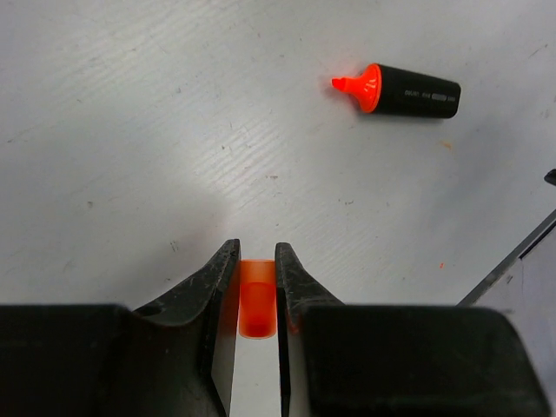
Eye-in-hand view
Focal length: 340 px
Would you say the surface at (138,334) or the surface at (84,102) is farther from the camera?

The surface at (84,102)

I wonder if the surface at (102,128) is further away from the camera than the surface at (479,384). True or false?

True

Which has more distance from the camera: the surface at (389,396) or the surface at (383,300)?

The surface at (383,300)

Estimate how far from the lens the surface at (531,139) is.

11.2 inches

